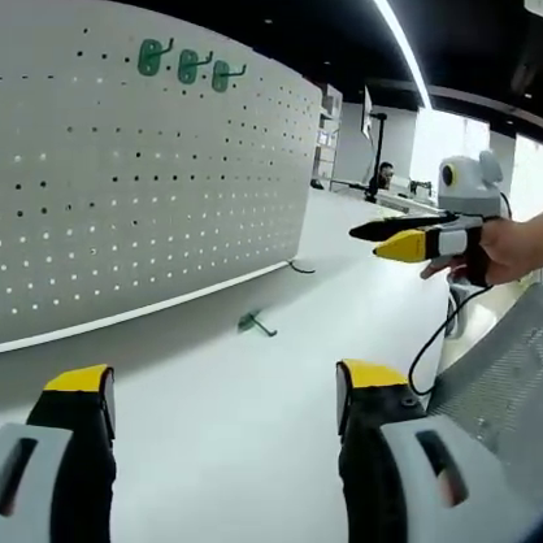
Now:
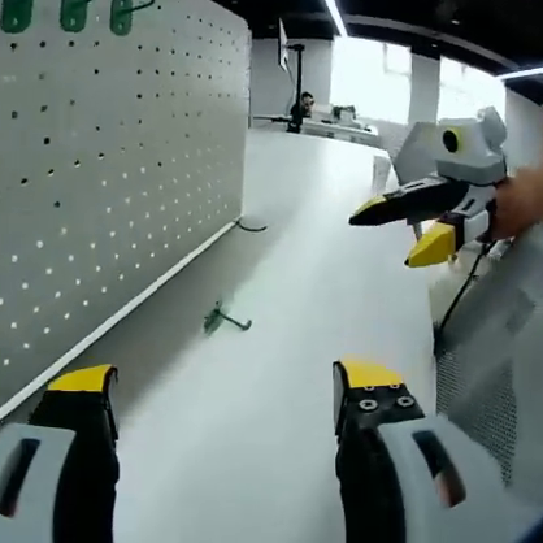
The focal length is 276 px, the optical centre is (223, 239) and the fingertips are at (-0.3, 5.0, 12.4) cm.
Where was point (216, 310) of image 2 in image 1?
[251, 315]
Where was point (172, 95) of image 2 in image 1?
[251, 144]
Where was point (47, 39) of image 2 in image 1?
[168, 86]
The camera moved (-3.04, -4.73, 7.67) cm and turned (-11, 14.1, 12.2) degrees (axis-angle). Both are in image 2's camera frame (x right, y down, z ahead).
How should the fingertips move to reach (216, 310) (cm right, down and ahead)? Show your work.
Match in image 1: (251, 315)
Lens distortion: small
With the camera's turn undone = (251, 315) rotated by (11, -14.1, -12.2) degrees = (193, 260)
Disparity in y = 260 − 310 = -50 px
Pixels from centre = 260 − 239 = 21 px
Depth = (focal length × move down − pixels from centre × move ahead) / disparity = (276 × (-4.73) − 21 × 7.67) / (-50) = (-1305.48 − 161.07) / (-50) = -1466.55 / (-50) = 29.3 cm
Right of the camera = (x − centre x) × depth / focal length = (216 − 223) × 29.3 / 276 = -0.7 cm
Down from the camera = (y − centre y) × depth / focal length = (310 − 239) × 29.3 / 276 = 7.5 cm
From the fingertips = (right, down, depth) − fingertips = (-0.7, 7.5, 29.3) − (-0.3, 5.0, 12.4) = (-0.4, 2.5, 16.9) cm
Would closing now pinch that exact spot? no
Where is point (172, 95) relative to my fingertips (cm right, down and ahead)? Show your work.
Match in image 1: (251, 144)
Lens distortion: too large to triangulate
Estimated depth ≈ 27.6 cm
Right of the camera ≈ -5.7 cm
Down from the camera ≈ -16.2 cm
From the fingertips = (right, down, depth) − fingertips = (-5.7, -16.2, 27.6) − (-0.3, 5.0, 12.4) = (-5.4, -21.2, 15.2) cm
Would closing now pinch that exact spot? no
